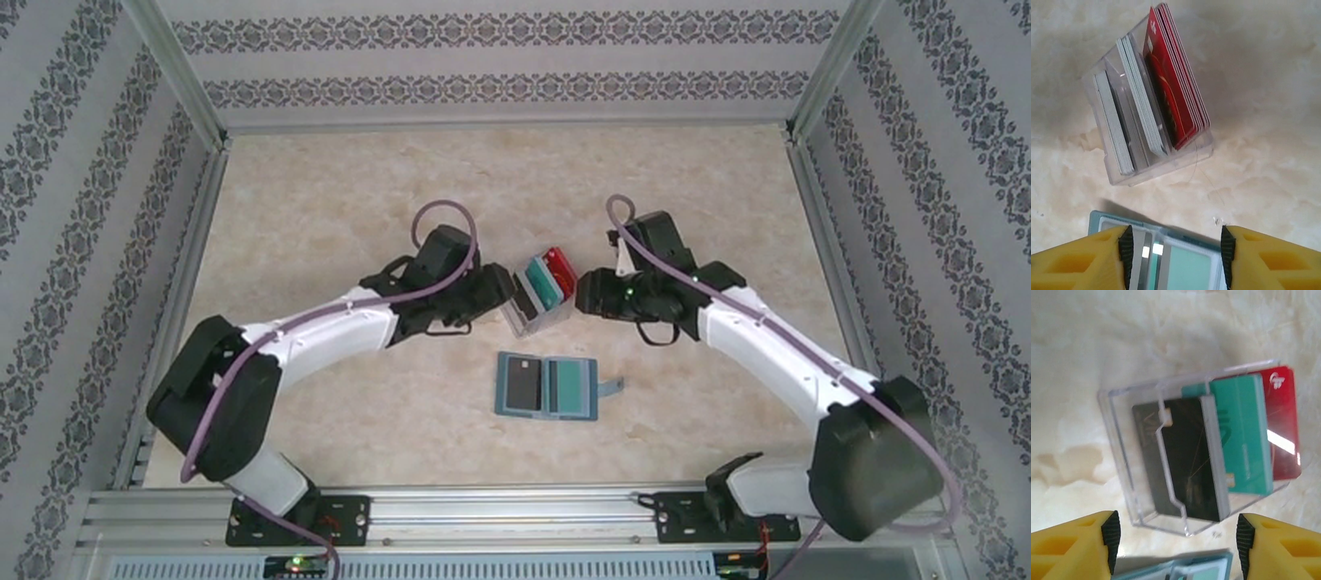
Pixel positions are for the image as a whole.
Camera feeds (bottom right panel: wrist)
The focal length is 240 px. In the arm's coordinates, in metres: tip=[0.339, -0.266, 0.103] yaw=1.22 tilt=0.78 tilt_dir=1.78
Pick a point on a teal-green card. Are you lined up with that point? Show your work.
Teal-green card: at (1247, 441)
Where the gripper would land if it went straight down: (1094, 480)
Error right in the picture ≈ 0.083 m
Error up in the picture ≈ 0.027 m
Picture right, in the arm's axes = (cos(yaw), sin(yaw)) = (cos(1.22), sin(1.22)) = (0.344, 0.939)
Picture up, in the arm's axes = (-sin(yaw), cos(yaw)) = (-0.939, 0.344)
Move = error right · picture right + error up · picture up = 0.083 · (0.344, 0.939) + 0.027 · (-0.939, 0.344) = (0.003, 0.087) m
Target = tip + move = (0.339, -0.266) + (0.003, 0.087) = (0.342, -0.179) m
Distance to move = √(0.003² + 0.087²) = 0.087 m
Lined up (within 0.02 m)? 0.087 ≥ 0.02, so no
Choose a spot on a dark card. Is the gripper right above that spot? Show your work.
Dark card: at (1186, 459)
Where the gripper would land if it went straight down: (1094, 480)
Error right in the picture ≈ 0.043 m
Error up in the picture ≈ 0.016 m
Picture right, in the arm's axes = (cos(yaw), sin(yaw)) = (cos(1.22), sin(1.22)) = (0.344, 0.939)
Picture up, in the arm's axes = (-sin(yaw), cos(yaw)) = (-0.939, 0.344)
Move = error right · picture right + error up · picture up = 0.043 · (0.344, 0.939) + 0.016 · (-0.939, 0.344) = (0.000, 0.046) m
Target = tip + move = (0.339, -0.266) + (0.000, 0.046) = (0.339, -0.220) m
Distance to move = √(0.000² + 0.046²) = 0.046 m
Lined up (within 0.02 m)? 0.046 ≥ 0.02, so no
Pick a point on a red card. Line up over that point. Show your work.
Red card: at (1283, 429)
Where the gripper would land if it went straight down: (1094, 480)
Error right in the picture ≈ 0.115 m
Error up in the picture ≈ 0.035 m
Picture right, in the arm's axes = (cos(yaw), sin(yaw)) = (cos(1.22), sin(1.22)) = (0.344, 0.939)
Picture up, in the arm's axes = (-sin(yaw), cos(yaw)) = (-0.939, 0.344)
Move = error right · picture right + error up · picture up = 0.115 · (0.344, 0.939) + 0.035 · (-0.939, 0.344) = (0.007, 0.120) m
Target = tip + move = (0.339, -0.266) + (0.007, 0.120) = (0.346, -0.146) m
Distance to move = √(0.007² + 0.120²) = 0.120 m
Already lined up (within 0.02 m)? 0.120 ≥ 0.02, so no
